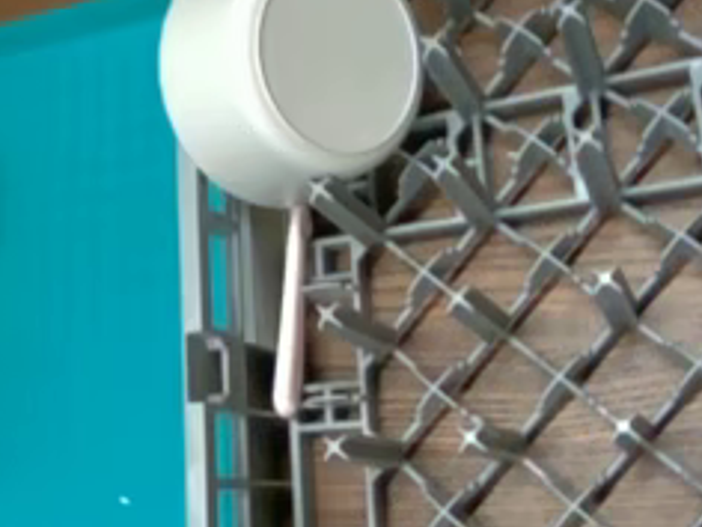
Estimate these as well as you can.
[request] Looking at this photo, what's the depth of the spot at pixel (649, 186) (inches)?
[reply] Looks like 17.2 inches.
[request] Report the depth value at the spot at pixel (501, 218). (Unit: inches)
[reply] Around 17.9 inches.
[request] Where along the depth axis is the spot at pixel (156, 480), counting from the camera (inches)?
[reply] I'd estimate 19.5 inches.
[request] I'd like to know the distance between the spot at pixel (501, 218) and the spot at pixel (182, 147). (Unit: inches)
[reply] Somewhere around 5.9 inches.
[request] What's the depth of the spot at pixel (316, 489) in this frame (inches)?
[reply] Approximately 18.1 inches.
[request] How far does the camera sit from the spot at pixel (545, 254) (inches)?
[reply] It's about 17.1 inches away.
